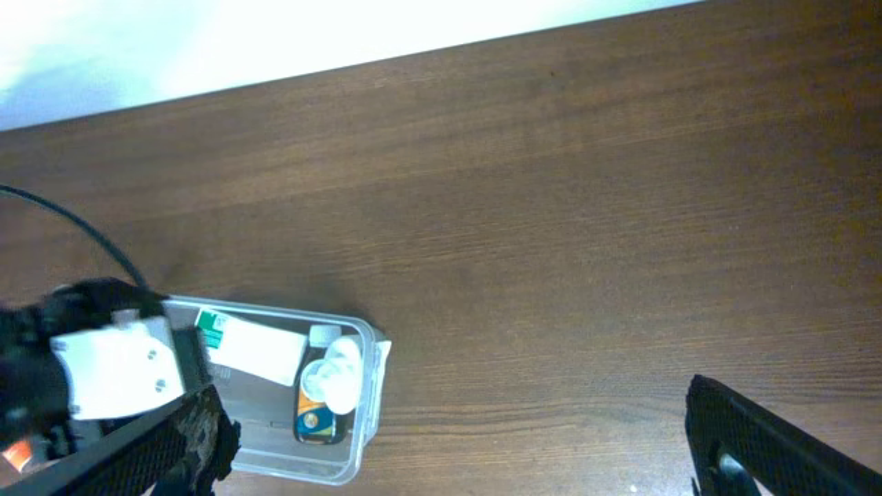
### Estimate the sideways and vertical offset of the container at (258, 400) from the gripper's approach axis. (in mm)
191 millimetres left, then 273 millimetres down

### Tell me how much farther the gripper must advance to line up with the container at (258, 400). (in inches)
~11.3 inches

